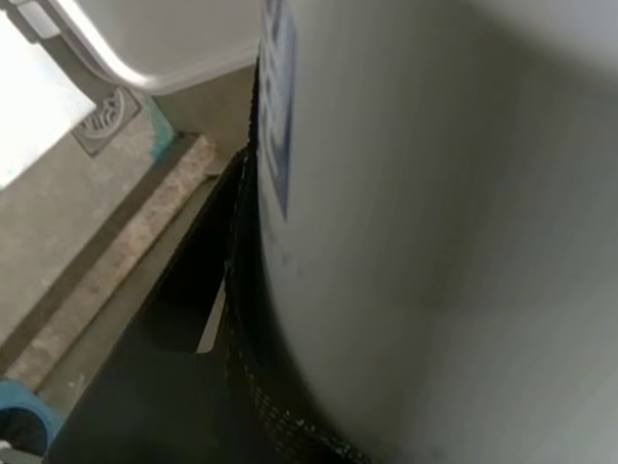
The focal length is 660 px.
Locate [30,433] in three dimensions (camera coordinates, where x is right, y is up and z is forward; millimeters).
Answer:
(-260, -188, 639)

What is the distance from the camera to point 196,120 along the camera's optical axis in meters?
0.821

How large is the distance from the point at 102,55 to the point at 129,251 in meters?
0.502

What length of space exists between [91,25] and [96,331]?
0.548 metres

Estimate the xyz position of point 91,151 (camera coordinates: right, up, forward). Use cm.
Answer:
(-26.0, 9.7, 80.1)

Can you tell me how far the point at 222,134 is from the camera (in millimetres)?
833

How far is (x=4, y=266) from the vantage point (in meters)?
0.772

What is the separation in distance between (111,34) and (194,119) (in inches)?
20.11

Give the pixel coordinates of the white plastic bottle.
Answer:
(563, 190)

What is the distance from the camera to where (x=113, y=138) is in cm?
81.8

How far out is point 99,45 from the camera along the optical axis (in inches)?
12.56

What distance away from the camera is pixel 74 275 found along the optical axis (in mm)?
792

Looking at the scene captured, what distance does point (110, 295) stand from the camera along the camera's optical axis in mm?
803

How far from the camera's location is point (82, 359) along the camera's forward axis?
0.782 metres

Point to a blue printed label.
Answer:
(278, 108)

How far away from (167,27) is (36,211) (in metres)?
0.557
